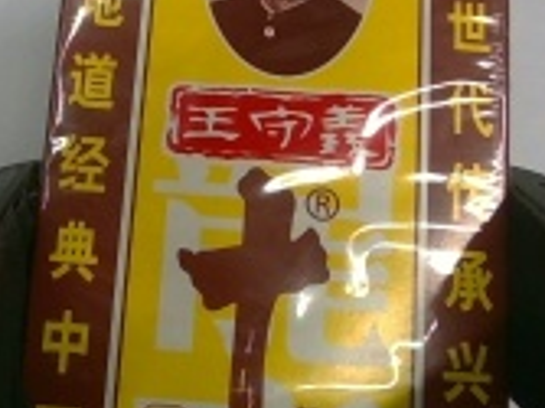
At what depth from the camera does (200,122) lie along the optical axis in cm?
7.9

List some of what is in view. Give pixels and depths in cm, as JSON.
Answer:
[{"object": "box", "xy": [285, 125], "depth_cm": 8.1}]

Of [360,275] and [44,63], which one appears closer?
[360,275]

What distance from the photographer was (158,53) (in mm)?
80

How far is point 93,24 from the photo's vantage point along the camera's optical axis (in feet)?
0.262

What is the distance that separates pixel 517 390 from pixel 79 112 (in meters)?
0.058

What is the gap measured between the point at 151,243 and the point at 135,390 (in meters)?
0.016

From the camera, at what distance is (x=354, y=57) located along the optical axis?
83 millimetres

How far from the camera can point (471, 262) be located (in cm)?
8.1

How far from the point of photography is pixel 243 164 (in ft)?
0.260

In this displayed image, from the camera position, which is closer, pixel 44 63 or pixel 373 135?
pixel 373 135

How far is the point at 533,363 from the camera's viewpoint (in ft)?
0.261

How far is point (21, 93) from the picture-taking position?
0.476 ft

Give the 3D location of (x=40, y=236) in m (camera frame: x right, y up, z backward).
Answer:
(-0.025, -0.004, -0.075)

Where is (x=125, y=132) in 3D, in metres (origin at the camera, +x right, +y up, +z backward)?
(-0.017, 0.008, -0.078)

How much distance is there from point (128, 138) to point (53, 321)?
22 mm
